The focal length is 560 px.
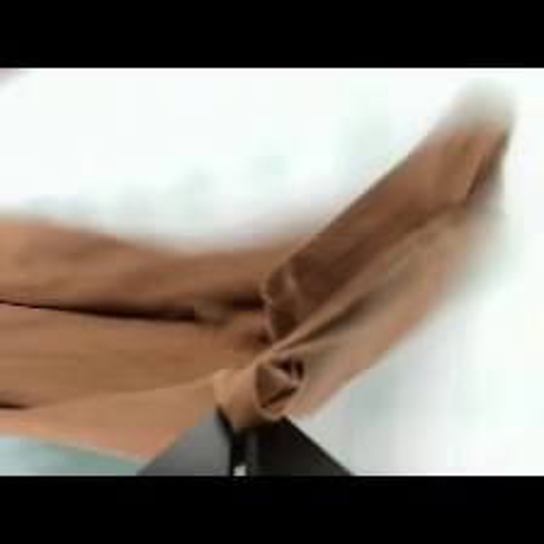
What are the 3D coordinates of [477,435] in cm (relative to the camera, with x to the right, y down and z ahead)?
(15.6, 8.7, 36.2)

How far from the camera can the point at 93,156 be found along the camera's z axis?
0.574 m

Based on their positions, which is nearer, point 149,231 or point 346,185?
point 346,185

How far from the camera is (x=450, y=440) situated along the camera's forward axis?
37.2 centimetres

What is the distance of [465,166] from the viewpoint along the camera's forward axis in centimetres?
35.4

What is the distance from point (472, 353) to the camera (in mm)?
361

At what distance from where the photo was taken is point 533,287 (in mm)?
338

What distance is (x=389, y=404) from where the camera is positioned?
0.396m

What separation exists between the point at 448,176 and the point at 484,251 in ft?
0.176

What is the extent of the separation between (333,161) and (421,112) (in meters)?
0.068

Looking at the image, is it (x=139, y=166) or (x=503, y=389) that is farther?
(x=139, y=166)

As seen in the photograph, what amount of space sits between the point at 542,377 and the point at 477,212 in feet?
0.358

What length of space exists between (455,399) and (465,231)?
0.362 ft

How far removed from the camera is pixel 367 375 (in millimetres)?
406

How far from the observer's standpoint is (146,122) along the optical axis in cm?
52.1

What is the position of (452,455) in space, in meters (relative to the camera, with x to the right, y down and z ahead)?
(0.144, 0.102, 0.371)

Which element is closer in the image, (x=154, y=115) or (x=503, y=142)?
(x=503, y=142)

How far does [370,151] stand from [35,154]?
1.364 ft

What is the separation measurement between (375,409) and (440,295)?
3.72 inches

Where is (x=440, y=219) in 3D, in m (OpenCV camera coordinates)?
(0.134, -0.054, 0.365)

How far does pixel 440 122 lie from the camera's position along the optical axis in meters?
0.359
